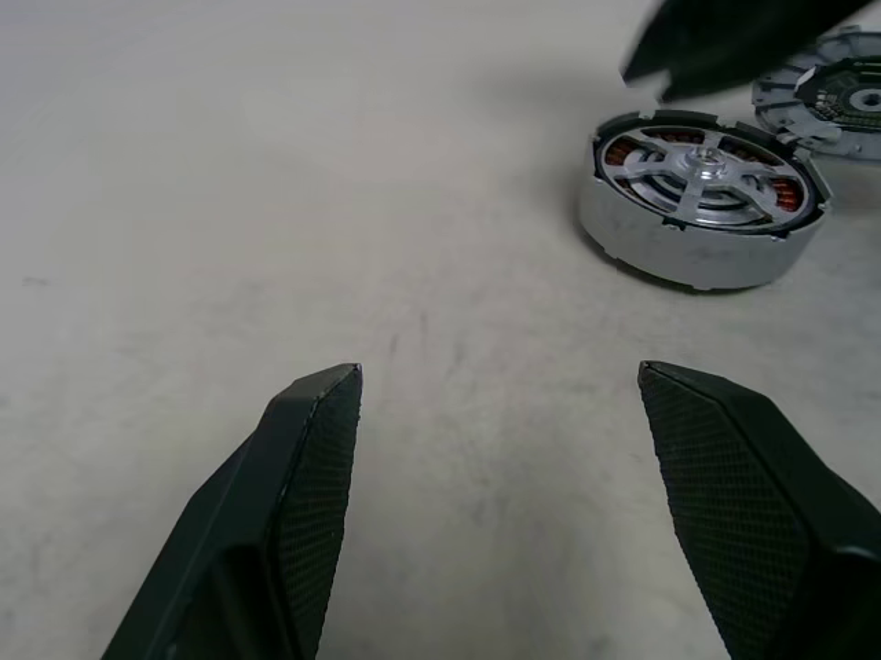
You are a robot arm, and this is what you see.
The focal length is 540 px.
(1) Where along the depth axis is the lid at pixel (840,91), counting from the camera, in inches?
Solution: ~9 inches
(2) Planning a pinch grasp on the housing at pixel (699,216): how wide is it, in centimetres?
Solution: ~9 centimetres
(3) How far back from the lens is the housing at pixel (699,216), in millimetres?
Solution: ~200 millimetres
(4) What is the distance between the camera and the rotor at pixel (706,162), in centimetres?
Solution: ~21 centimetres
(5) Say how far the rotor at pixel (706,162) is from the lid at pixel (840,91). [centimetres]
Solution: ~8 centimetres
